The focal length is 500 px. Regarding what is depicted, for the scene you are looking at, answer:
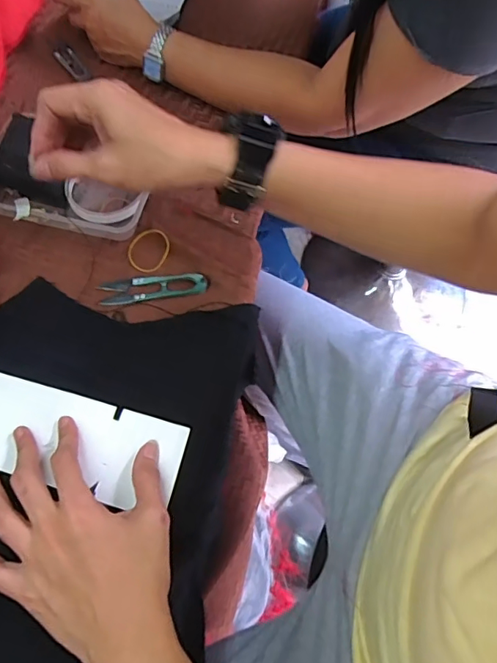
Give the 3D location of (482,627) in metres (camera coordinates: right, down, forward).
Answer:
(0.130, 0.163, 0.317)

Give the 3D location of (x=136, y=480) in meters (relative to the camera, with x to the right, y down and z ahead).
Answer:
(-0.085, 0.107, 0.381)

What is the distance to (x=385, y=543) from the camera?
44.0cm

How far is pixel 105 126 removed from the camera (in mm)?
315

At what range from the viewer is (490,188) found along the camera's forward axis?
1.140 ft

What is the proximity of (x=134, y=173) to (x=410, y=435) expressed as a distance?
359 mm

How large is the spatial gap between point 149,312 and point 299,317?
8.24 inches

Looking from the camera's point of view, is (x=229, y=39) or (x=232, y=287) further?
(x=229, y=39)

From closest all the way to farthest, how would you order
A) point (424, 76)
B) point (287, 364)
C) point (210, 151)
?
point (210, 151) < point (424, 76) < point (287, 364)

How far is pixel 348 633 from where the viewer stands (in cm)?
46.0

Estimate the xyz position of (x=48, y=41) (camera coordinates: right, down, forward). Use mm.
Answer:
(-255, -370, 576)

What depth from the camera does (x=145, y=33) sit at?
1.711 feet

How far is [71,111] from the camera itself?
31.6cm

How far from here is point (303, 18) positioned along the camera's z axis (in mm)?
642

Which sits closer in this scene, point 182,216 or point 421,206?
point 421,206

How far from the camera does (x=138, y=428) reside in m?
0.41

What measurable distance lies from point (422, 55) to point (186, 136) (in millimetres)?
231

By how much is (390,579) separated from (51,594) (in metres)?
0.25

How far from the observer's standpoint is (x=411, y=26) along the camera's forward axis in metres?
0.40

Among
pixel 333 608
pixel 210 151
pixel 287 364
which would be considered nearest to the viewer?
pixel 210 151

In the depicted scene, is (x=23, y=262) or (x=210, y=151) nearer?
(x=210, y=151)

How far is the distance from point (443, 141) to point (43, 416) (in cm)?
54.3

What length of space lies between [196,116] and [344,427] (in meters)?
0.38
